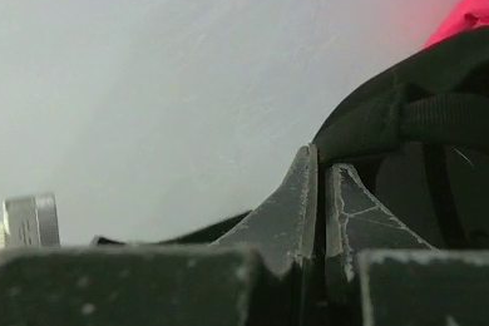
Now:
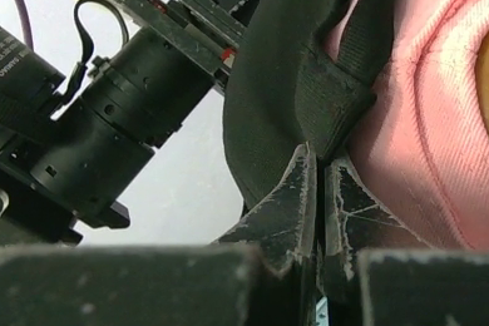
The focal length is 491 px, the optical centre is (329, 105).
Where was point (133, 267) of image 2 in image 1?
on the gripper
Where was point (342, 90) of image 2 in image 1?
moved
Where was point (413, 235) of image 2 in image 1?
on the gripper
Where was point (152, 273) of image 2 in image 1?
on the gripper
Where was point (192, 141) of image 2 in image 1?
[221, 114]
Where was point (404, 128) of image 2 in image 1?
out of view
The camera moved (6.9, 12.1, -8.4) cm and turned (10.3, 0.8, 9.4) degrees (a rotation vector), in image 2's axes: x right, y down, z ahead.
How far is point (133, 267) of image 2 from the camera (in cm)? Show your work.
In image 1: it moves with the camera, so can't triangulate
Depth ≈ 3.4 cm
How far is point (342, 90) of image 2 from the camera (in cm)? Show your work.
In image 1: it moved, so can't triangulate
Depth ≈ 13.7 cm
